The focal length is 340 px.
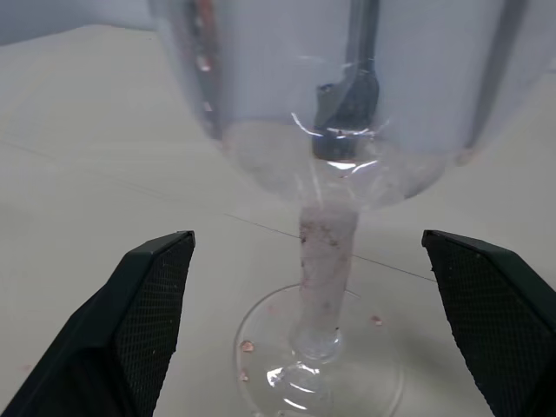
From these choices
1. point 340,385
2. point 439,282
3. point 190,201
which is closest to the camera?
point 439,282

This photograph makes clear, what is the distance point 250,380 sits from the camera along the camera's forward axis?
0.483ft

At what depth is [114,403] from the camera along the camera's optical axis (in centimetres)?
6.0

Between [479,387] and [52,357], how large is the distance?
3.38 inches

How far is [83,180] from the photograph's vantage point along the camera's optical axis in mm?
270

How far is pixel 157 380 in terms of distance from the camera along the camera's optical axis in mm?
73

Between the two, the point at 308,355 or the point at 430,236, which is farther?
the point at 308,355

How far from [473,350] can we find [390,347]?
85 mm

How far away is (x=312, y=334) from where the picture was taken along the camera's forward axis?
6.40 inches

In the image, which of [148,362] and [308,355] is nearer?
[148,362]

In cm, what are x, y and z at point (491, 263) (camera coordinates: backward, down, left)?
(-7.3, 1.1, -4.6)

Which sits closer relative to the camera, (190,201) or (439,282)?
(439,282)

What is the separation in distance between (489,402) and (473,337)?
13mm

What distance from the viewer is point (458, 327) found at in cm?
8.3

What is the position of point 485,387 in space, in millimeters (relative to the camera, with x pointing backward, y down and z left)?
(-73, 38, -45)

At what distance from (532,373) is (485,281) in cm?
1.9

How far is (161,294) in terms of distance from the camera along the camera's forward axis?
0.075 metres

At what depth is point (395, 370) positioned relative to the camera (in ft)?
0.490

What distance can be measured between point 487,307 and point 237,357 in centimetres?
11.4

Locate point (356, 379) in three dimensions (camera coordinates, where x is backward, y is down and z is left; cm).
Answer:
(-14.8, 7.3, -3.5)

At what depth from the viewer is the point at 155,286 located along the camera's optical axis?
7.2 centimetres

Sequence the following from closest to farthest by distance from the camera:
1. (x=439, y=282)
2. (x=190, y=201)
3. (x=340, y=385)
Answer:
(x=439, y=282)
(x=340, y=385)
(x=190, y=201)
